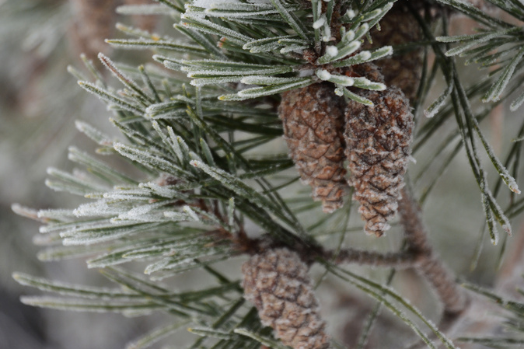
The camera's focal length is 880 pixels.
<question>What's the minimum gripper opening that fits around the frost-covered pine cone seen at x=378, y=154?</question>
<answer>1.7 centimetres</answer>
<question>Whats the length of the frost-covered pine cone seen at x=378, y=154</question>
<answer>4.4 centimetres</answer>
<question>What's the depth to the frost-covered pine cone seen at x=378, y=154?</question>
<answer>23.9 centimetres</answer>
